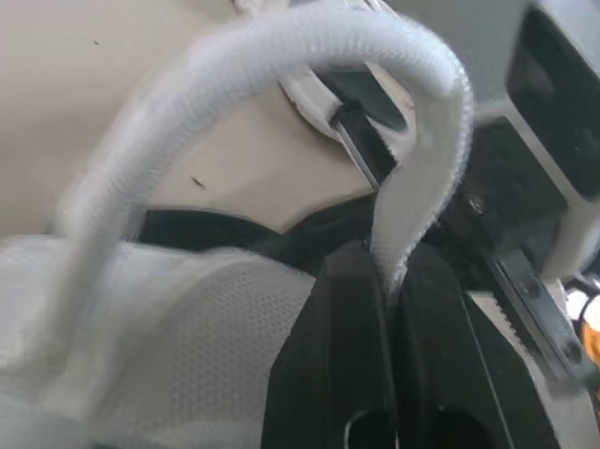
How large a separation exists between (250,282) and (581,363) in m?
0.086

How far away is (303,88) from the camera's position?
1.016 ft

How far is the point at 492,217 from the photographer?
133mm

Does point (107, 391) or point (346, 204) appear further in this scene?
point (346, 204)

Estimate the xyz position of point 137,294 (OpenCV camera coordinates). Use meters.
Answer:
(-0.028, 0.012, 0.089)

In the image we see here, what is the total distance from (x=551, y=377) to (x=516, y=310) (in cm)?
1.9

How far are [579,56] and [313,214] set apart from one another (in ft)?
0.255

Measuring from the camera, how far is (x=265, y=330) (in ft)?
0.308

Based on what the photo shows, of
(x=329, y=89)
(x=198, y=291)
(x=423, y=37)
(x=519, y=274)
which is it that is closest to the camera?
(x=423, y=37)

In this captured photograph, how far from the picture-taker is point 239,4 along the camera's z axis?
0.366 metres

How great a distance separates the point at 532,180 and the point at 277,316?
8.0cm

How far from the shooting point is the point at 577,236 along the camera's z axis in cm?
13.0

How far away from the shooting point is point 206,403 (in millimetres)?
83

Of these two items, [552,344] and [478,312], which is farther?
[552,344]

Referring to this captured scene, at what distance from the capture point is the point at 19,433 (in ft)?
0.250

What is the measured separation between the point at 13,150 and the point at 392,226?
0.477 feet

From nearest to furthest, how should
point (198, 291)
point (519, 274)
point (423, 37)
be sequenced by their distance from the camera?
1. point (423, 37)
2. point (198, 291)
3. point (519, 274)

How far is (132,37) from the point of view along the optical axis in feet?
0.892

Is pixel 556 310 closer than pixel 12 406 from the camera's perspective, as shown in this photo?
No

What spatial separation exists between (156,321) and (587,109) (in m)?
0.095

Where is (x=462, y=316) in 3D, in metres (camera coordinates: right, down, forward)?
(0.022, 0.013, 0.067)

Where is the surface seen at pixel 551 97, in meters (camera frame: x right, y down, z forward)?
(0.058, -0.030, 0.112)

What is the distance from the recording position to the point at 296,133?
0.299m
